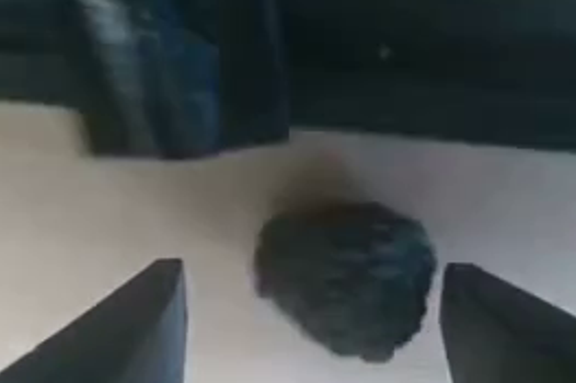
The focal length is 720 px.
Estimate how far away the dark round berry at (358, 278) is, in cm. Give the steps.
Real span ≈ 2.7 cm
Endpoints: (256, 253), (428, 296)
Span in pixels = √((428 − 256)² + (296 − 253)²) = 177 px
Depth = focal length × real span ÷ span in pixels = 720 × 2.7 ÷ 177 = 11.0 cm
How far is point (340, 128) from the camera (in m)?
0.087
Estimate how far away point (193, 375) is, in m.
0.132
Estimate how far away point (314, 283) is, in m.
0.103
